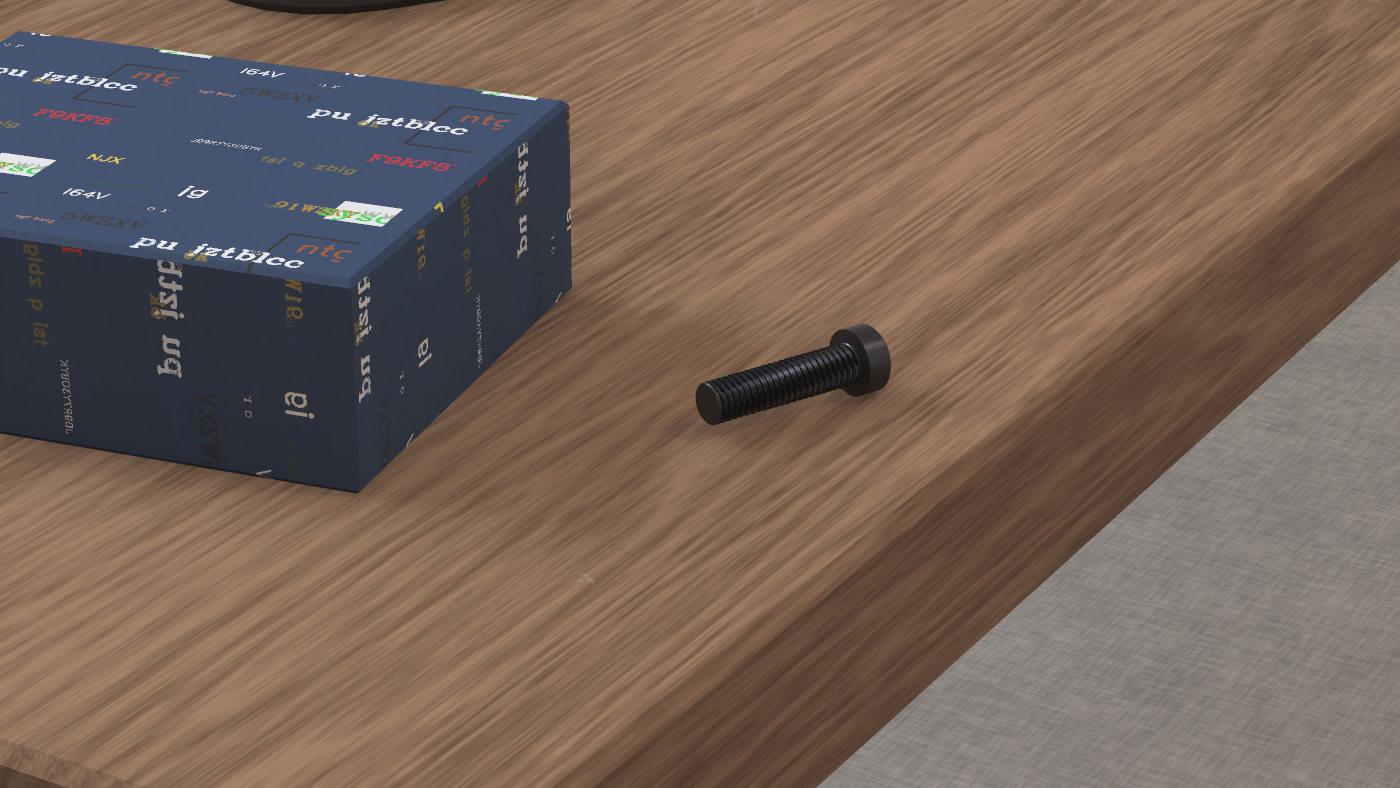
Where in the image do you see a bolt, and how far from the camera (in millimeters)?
(800, 377), 474 millimeters

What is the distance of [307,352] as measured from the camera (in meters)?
0.45

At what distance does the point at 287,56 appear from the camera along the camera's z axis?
0.61 meters

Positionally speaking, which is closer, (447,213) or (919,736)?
(447,213)

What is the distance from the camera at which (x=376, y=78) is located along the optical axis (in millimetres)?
510

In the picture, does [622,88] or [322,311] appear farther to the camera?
[622,88]

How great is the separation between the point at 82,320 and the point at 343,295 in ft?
0.12

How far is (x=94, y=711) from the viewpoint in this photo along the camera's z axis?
40.4cm

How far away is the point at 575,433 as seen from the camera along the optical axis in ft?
1.55

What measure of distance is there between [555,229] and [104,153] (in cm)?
6.4

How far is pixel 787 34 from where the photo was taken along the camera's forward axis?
2.033 feet

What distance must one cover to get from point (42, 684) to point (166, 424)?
59 mm

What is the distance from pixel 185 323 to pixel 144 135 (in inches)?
1.82

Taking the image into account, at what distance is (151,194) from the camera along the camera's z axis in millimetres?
469

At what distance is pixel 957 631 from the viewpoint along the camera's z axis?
0.47 m

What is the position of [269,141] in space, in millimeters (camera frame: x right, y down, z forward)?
(-58, -34, 487)

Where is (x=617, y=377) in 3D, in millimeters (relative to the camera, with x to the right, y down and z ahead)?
(-11, -2, 488)

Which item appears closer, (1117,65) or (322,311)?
(322,311)
